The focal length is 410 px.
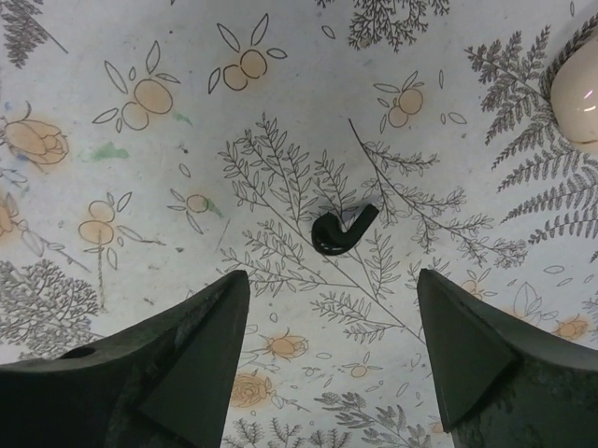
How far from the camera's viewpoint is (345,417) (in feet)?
0.803

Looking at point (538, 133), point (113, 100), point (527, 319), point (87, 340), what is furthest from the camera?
point (527, 319)

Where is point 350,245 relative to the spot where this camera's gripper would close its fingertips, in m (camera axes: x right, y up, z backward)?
(0.011, 0.011, -0.029)

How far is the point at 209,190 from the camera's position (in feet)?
0.542

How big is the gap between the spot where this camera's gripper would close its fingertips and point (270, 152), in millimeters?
54

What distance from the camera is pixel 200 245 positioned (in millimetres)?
177

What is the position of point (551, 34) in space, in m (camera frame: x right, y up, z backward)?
(0.097, 0.073, -0.147)

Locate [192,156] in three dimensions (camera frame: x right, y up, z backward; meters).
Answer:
(-0.040, 0.026, -0.158)

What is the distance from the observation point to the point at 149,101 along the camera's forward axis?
147mm

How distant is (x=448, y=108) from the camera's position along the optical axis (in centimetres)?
15.8

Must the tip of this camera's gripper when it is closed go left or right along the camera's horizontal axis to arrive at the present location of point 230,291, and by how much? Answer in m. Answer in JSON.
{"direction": "left", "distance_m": 0.033}

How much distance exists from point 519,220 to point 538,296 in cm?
5.6

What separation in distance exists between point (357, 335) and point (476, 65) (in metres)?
0.141

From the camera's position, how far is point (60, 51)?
13.7cm

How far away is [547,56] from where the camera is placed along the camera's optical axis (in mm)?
151

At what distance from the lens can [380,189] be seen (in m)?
0.172

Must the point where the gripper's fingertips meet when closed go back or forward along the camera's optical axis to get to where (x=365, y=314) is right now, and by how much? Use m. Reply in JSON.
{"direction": "forward", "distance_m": 0.057}

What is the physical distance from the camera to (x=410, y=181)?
0.172m

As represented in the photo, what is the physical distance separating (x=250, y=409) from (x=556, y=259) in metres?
0.187

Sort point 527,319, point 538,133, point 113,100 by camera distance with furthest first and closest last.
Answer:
1. point 527,319
2. point 538,133
3. point 113,100

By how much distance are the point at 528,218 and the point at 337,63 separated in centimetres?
12.0

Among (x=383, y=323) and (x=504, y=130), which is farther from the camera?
(x=383, y=323)

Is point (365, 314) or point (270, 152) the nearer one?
point (270, 152)

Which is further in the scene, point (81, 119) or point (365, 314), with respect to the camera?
point (365, 314)

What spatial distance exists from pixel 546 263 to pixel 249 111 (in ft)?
0.556

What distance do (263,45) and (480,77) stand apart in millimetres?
84

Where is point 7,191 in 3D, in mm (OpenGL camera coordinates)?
(-107, 12, -158)
